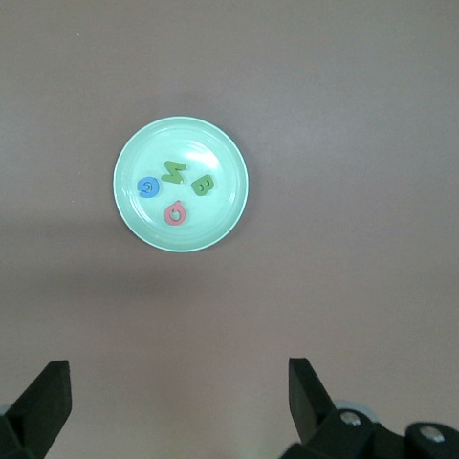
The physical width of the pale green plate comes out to 20.0 cm.
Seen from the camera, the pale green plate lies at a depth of 56.7 cm.
